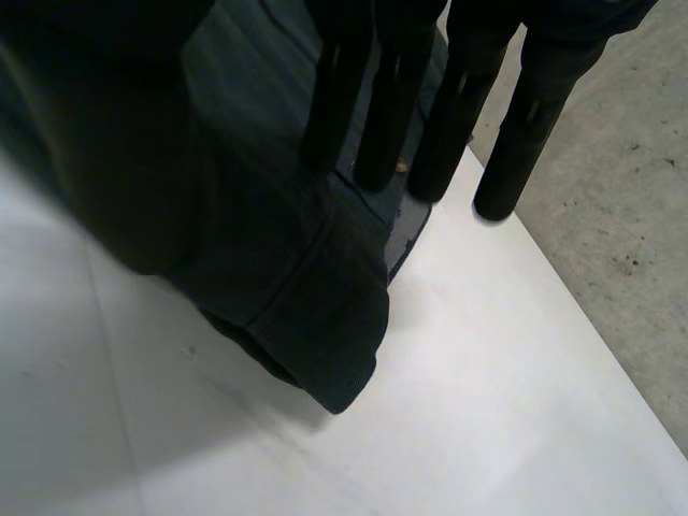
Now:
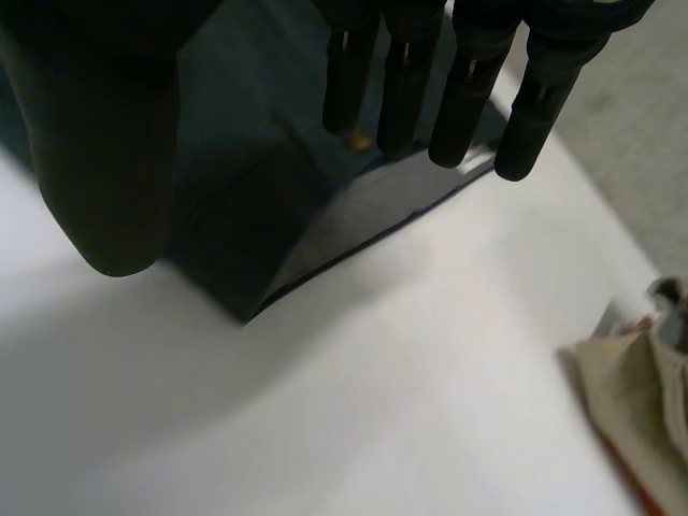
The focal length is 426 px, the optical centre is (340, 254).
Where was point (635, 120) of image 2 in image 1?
[674, 293]
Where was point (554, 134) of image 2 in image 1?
[570, 295]
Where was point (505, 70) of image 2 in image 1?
[514, 213]
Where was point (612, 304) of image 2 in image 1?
out of view
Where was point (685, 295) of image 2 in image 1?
out of view
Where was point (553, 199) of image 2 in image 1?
[583, 389]
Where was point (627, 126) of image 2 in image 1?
[663, 298]
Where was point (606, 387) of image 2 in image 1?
out of view
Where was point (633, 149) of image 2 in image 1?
[673, 329]
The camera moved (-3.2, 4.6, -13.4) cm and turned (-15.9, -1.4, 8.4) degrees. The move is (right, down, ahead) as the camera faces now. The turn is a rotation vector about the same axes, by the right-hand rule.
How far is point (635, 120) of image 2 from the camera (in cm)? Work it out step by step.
In image 1: (674, 293)
Lens distortion: small
Without the rotation = (674, 293) rotated by (15.9, 1.4, -8.4) degrees = (695, 121)
Shift in x = 695 - 635 = 60 px
Pixels from centre = 695 - 340 = 355 px
Depth = (focal length * move right - pixels from centre * move ahead) / shift = (426 * (-3.2) - 355 * (-13.4)) / 60 = (-1363.2 - (-4757)) / 60 = 3393.8 / 60 = 56.6 cm
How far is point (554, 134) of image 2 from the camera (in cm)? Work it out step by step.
In image 1: (570, 295)
Lens distortion: small
Without the rotation = (570, 295) rotated by (15.9, 1.4, -8.4) degrees = (584, 139)
Shift in x = 584 - 554 = 30 px
Pixels from centre = 584 - 340 = 244 px
Depth = (focal length * move right - pixels from centre * move ahead) / shift = (426 * (-3.2) - 244 * (-13.4)) / 30 = (-1363.2 - (-3269.6)) / 30 = 1906.4 / 30 = 63.5 cm
